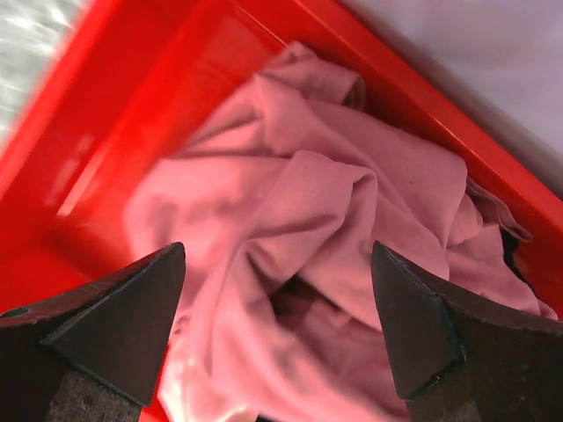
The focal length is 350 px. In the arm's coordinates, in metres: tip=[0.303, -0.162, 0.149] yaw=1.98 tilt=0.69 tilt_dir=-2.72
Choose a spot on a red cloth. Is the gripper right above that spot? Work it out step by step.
Red cloth: pixel (286, 186)
Going straight down, the gripper lands at: (276, 249)
Error right in the picture ≈ 0.004 m
Error up in the picture ≈ 0.026 m
Picture right, in the arm's axes = (cos(yaw), sin(yaw)) = (cos(1.98), sin(1.98)) = (-0.398, 0.917)
Picture up, in the arm's axes = (-sin(yaw), cos(yaw)) = (-0.917, -0.398)
Move = error right × picture right + error up × picture up = 0.004 × (-0.398, 0.917) + 0.026 × (-0.917, -0.398) = (-0.025, -0.007) m
Target = tip + move = (0.303, -0.162) + (-0.025, -0.007) = (0.278, -0.169) m
Distance to move = √((-0.025)² + (-0.007)²) = 0.026 m
Lined up (within 0.02 m)? 0.026 ≥ 0.02, so no
